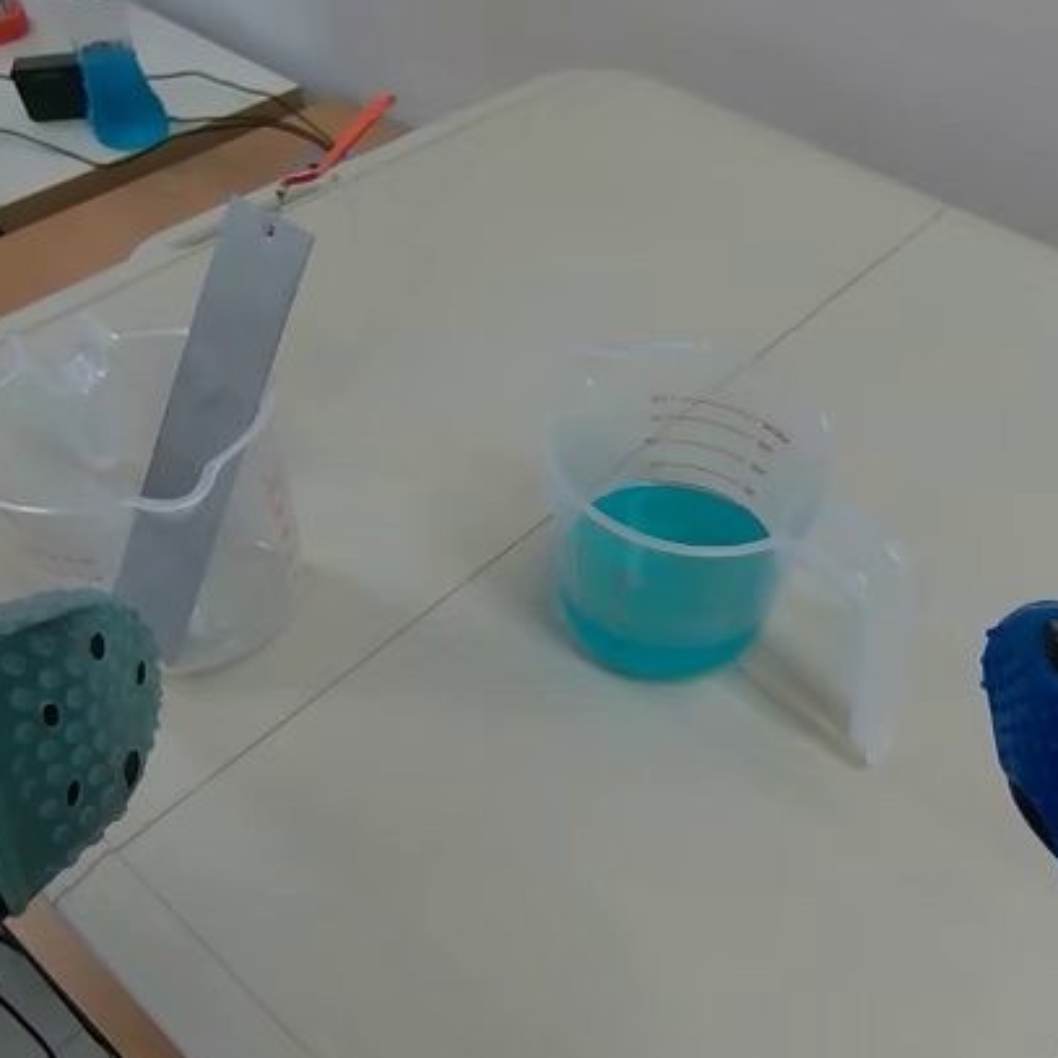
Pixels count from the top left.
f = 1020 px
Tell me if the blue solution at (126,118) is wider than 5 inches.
No.

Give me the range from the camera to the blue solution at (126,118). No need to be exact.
94 centimetres, roughly.

